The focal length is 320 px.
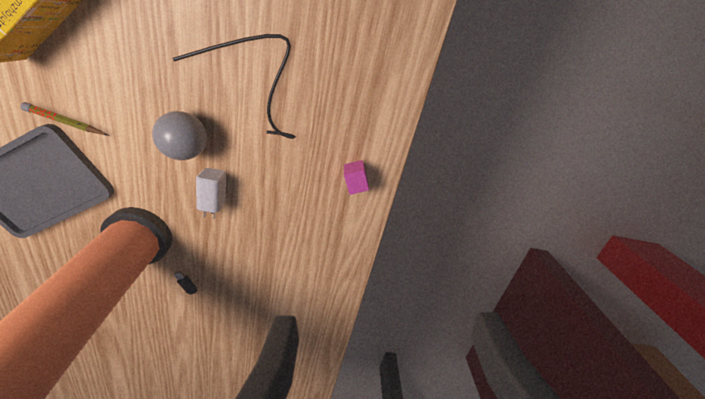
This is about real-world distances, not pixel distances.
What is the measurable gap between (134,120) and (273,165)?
17.4cm

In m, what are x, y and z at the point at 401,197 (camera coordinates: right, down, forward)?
(0.202, -0.008, 1.321)

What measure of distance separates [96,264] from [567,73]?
1.358 metres

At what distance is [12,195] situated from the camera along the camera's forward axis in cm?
43.9

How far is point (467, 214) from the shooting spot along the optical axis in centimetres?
136.8

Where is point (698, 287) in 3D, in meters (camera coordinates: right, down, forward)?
(1.263, 0.320, 1.180)

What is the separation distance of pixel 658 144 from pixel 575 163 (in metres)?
0.302

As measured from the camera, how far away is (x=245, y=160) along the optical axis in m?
0.426

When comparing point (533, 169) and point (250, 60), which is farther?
point (533, 169)

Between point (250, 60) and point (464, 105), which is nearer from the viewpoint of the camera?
point (250, 60)

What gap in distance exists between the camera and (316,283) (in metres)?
0.531

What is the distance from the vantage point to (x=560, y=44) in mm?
1061

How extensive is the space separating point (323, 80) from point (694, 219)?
72.69 inches

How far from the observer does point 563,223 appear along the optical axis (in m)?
1.399

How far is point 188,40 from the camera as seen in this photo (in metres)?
0.357

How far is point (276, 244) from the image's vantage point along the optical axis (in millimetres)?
491
